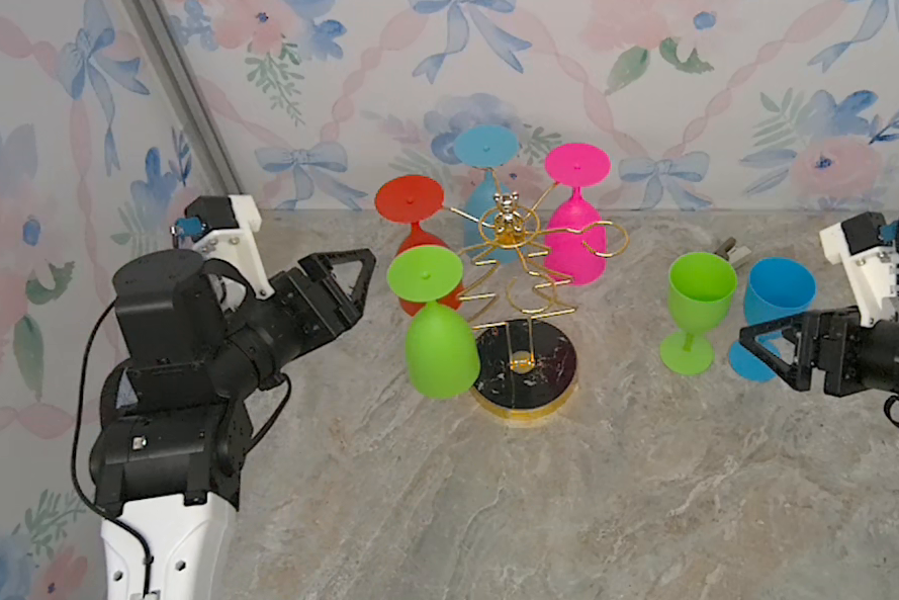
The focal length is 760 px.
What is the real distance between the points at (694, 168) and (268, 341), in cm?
80.0
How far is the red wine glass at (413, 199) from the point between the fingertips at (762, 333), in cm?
39.7
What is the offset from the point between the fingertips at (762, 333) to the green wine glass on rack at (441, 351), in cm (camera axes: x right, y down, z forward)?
-31.5, 2.6, 12.3
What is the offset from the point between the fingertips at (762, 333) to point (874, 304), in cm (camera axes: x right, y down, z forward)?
7.0, -2.8, -7.8
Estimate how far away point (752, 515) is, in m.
0.920
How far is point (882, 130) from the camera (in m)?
1.147
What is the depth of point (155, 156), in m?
1.027
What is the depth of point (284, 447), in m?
0.978
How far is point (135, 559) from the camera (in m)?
0.434
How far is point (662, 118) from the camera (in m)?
1.134
